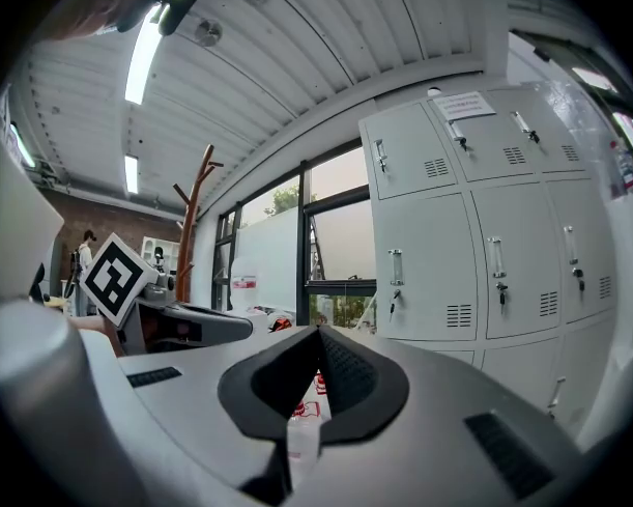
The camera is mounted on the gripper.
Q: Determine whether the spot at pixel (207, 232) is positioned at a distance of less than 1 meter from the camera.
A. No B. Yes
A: A.
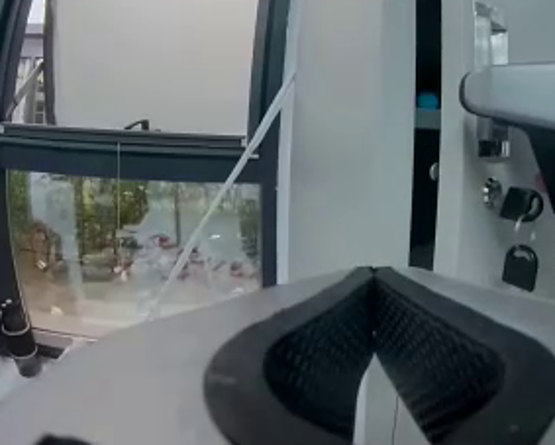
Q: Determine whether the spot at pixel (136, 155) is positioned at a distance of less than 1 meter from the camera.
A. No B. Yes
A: B.
